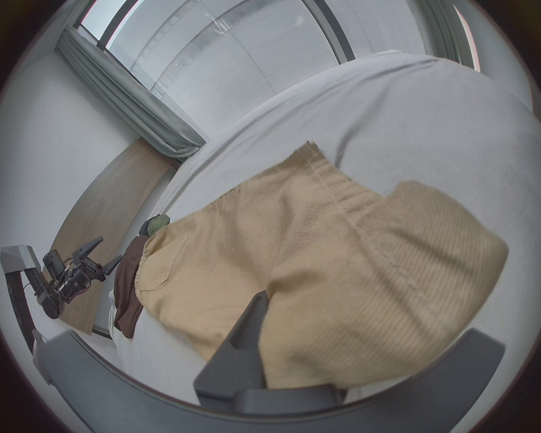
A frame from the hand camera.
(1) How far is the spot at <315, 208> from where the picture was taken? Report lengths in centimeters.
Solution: roughly 12.1 cm
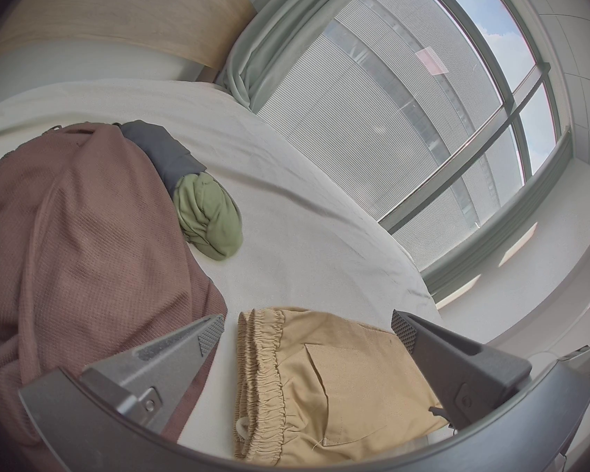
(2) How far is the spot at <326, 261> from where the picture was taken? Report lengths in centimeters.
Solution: roughly 40.6 cm
